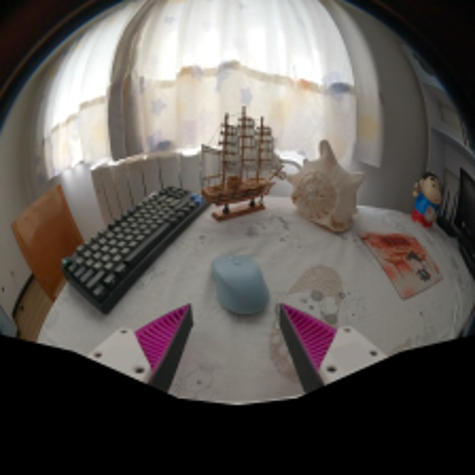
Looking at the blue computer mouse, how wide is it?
0.058 m
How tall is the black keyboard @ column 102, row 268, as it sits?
0.042 m
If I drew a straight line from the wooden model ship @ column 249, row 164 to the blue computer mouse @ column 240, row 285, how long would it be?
0.256 m
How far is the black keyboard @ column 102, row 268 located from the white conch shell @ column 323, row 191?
0.430 m
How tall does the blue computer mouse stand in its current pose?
0.035 m
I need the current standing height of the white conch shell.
0.145 m
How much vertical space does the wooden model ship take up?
0.196 m
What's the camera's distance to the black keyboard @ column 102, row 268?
0.206 m
